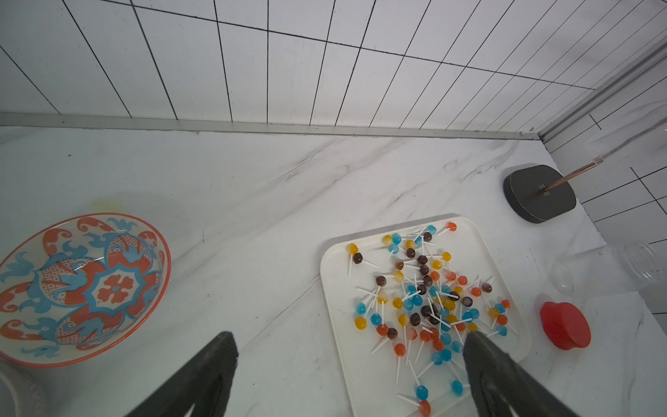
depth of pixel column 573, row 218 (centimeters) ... 55.9
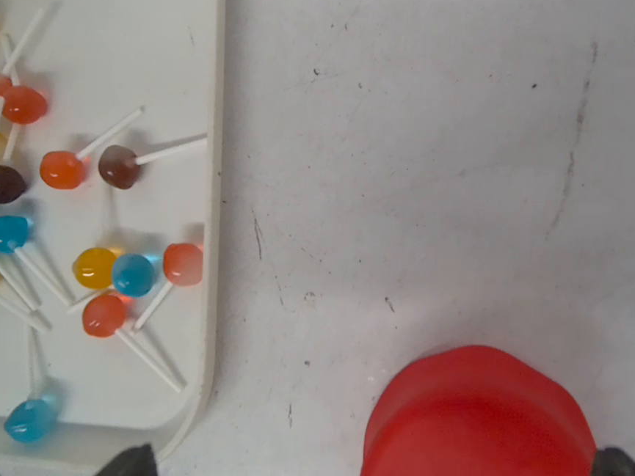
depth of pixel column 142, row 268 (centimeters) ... 18.6
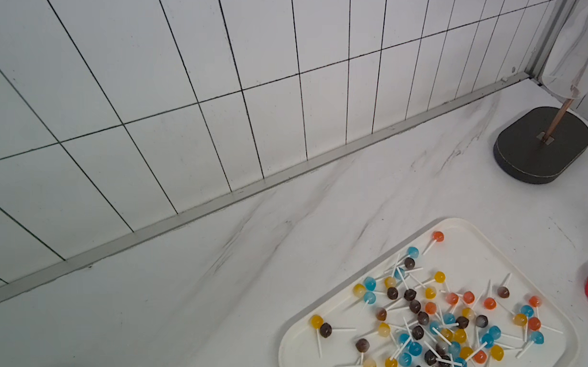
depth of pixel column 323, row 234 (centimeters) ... 43.9
